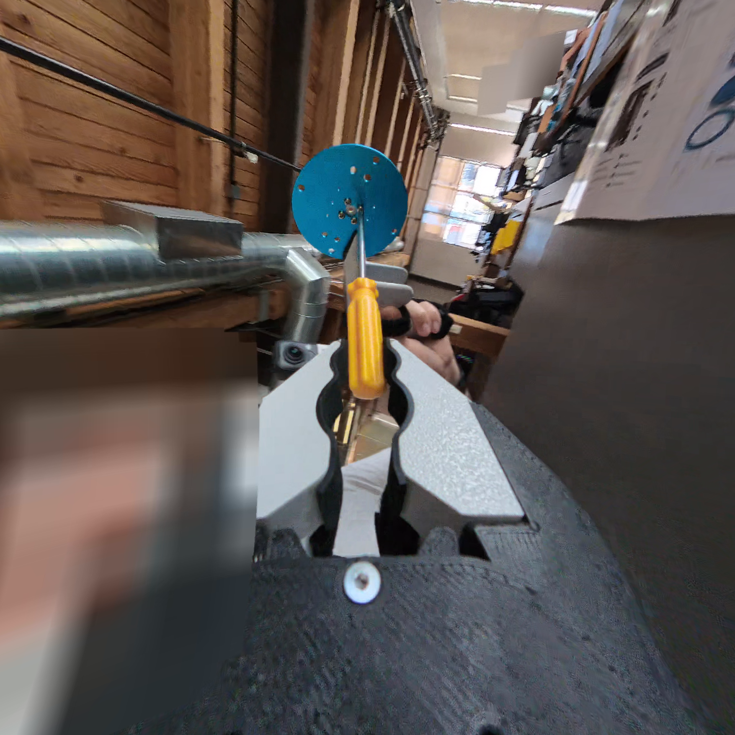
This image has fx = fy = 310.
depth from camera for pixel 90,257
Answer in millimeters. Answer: 1315mm
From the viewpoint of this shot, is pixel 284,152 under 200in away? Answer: Yes
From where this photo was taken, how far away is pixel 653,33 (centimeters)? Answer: 21.5cm
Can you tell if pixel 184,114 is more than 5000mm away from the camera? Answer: No
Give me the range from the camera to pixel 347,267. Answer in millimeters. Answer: 245mm
